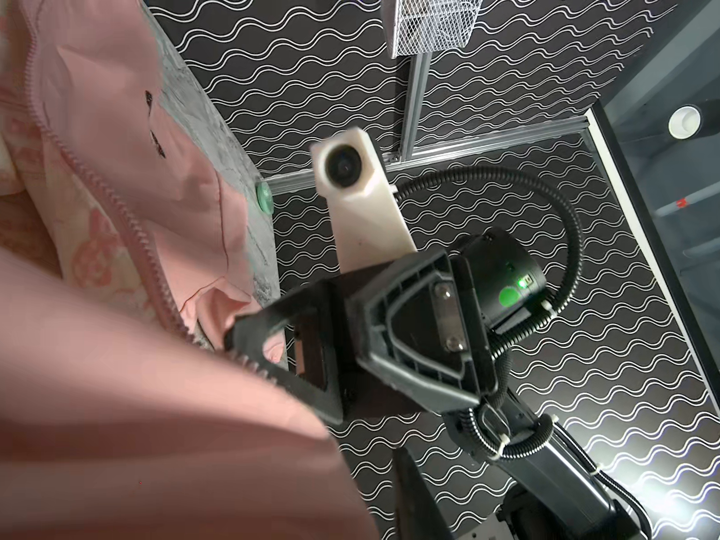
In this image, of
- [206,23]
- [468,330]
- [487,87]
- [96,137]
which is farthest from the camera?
[487,87]

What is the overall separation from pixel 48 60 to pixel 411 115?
62.8 cm

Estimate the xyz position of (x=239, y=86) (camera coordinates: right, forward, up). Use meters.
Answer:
(-0.227, 0.560, 0.326)

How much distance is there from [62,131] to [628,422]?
1.02 meters

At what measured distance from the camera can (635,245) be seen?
2.549 feet

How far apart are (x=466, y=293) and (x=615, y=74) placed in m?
0.94

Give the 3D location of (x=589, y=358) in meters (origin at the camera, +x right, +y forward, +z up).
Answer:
(0.553, 0.720, -0.198)

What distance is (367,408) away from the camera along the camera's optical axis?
0.15 meters

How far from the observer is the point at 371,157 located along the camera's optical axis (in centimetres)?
16.5

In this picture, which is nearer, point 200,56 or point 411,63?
point 200,56

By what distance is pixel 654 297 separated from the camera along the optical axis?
0.74 meters

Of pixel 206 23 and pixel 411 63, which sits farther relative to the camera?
pixel 411 63

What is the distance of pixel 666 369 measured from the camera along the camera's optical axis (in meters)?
0.70

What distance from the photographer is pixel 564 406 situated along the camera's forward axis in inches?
27.66

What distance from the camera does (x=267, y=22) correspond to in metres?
0.48

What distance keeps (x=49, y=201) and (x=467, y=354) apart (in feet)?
0.78

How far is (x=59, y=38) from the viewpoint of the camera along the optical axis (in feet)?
0.60
